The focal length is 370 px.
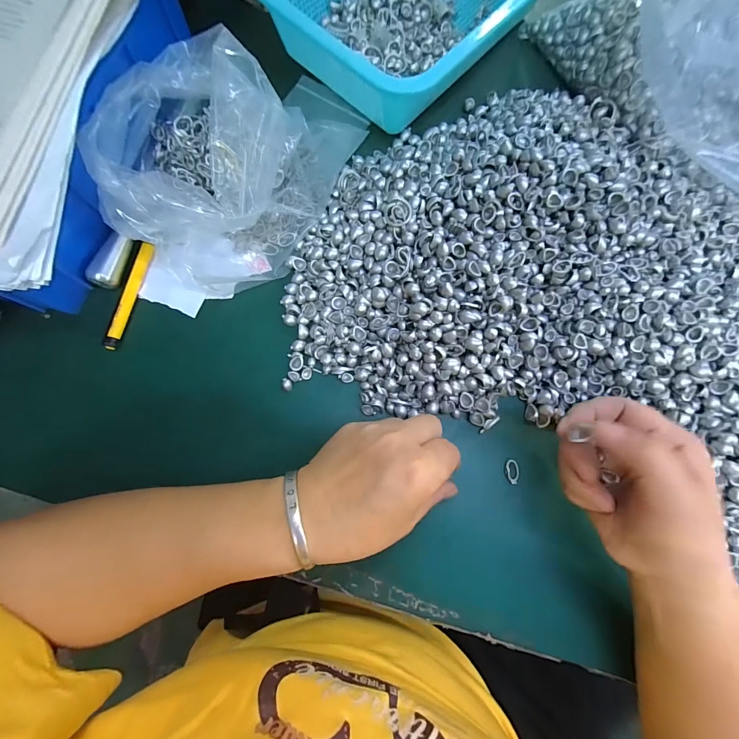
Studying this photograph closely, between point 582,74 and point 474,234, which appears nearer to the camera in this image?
point 474,234

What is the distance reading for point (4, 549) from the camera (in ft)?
0.650

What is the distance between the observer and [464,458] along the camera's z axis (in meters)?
0.281

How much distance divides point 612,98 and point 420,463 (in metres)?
0.357

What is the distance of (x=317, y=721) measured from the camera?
18.5 cm

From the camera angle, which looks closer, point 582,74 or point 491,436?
point 491,436

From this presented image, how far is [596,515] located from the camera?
24.1 cm

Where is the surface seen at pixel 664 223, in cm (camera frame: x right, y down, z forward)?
(22.2, -11.0, 27.5)

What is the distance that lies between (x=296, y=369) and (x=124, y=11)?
252mm

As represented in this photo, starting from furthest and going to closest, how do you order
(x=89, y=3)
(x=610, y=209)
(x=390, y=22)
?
1. (x=390, y=22)
2. (x=610, y=209)
3. (x=89, y=3)

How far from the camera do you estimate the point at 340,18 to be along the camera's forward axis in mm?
347

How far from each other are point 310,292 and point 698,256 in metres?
0.297

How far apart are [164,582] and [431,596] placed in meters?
0.173

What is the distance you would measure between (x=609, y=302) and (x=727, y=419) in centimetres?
12.0

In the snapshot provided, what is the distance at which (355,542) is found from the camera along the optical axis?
0.202m

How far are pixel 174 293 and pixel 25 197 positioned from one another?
0.347ft

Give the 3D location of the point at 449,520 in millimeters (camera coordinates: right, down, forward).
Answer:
(59, 111, 271)

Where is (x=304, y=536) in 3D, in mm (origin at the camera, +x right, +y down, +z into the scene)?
(-36, 91, 201)

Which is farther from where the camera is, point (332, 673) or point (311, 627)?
point (311, 627)

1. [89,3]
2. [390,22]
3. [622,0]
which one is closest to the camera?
[89,3]

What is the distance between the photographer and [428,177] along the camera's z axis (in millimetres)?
293

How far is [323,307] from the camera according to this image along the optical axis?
0.949ft

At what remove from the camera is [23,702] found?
15.6 centimetres
